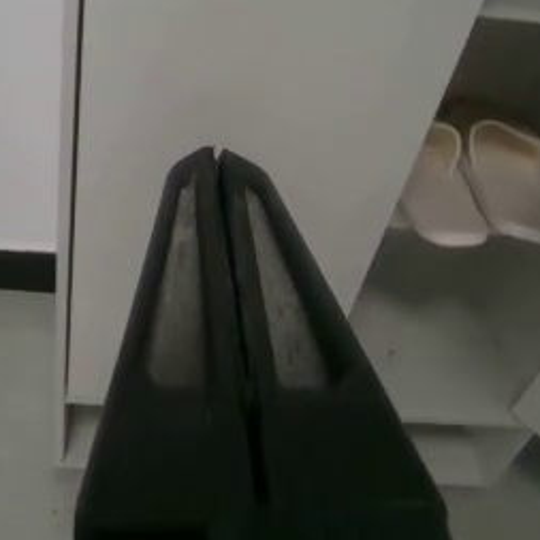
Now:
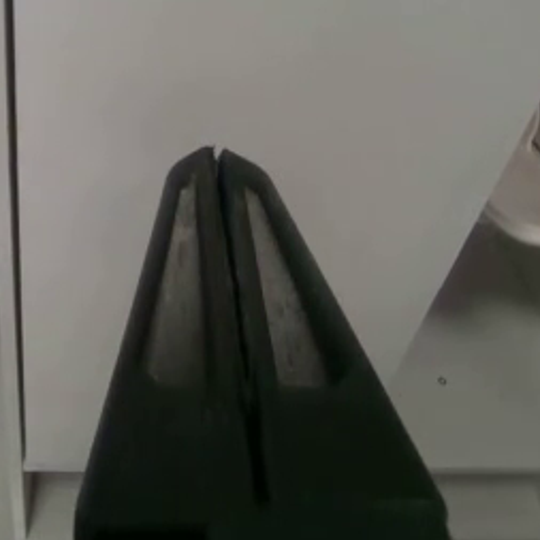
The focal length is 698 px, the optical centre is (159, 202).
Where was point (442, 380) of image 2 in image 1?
[393, 351]
